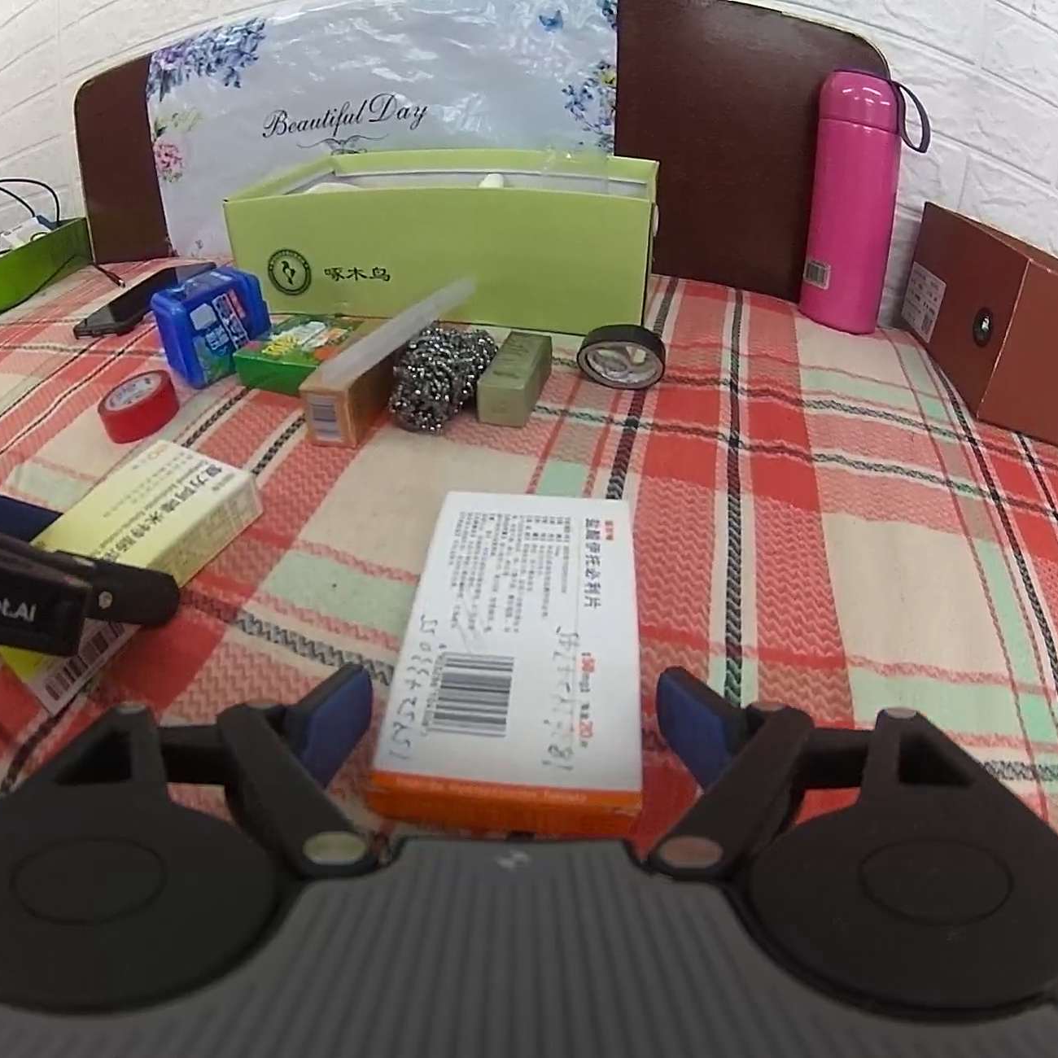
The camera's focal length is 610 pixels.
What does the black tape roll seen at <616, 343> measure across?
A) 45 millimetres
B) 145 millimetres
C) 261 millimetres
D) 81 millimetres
A) 45 millimetres
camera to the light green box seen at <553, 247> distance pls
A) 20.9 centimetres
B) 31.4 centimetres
B) 31.4 centimetres
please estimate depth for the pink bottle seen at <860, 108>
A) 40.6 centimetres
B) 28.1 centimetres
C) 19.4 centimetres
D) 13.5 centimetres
B) 28.1 centimetres
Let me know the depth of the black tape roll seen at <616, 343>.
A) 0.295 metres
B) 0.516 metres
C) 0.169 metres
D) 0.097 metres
A) 0.295 metres
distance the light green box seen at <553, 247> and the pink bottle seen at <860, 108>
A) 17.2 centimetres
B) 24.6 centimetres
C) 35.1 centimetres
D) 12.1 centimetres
B) 24.6 centimetres
